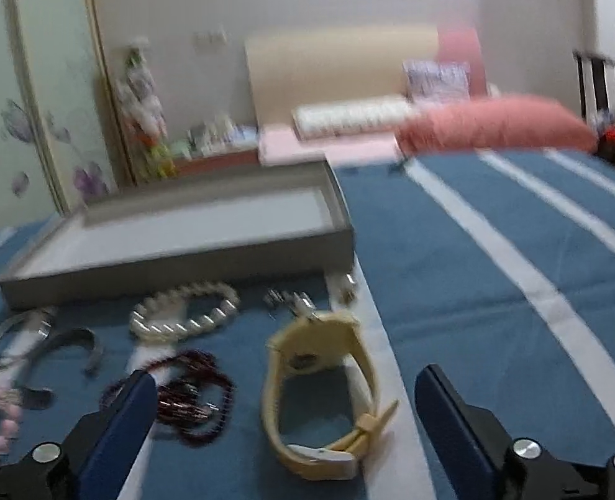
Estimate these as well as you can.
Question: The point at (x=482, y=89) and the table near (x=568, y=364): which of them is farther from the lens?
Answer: point at (x=482, y=89)

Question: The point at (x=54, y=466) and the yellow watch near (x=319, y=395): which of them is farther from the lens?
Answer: yellow watch near (x=319, y=395)

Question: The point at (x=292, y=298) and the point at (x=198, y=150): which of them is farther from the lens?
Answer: point at (x=198, y=150)

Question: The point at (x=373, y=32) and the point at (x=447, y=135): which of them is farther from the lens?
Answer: point at (x=373, y=32)

